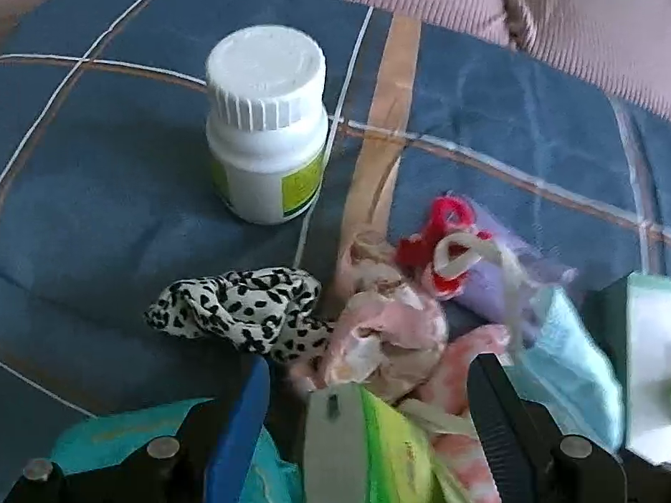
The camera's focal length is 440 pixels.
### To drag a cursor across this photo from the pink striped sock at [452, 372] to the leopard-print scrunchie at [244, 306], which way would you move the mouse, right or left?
left

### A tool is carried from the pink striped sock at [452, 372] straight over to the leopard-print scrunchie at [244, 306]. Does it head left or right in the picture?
left

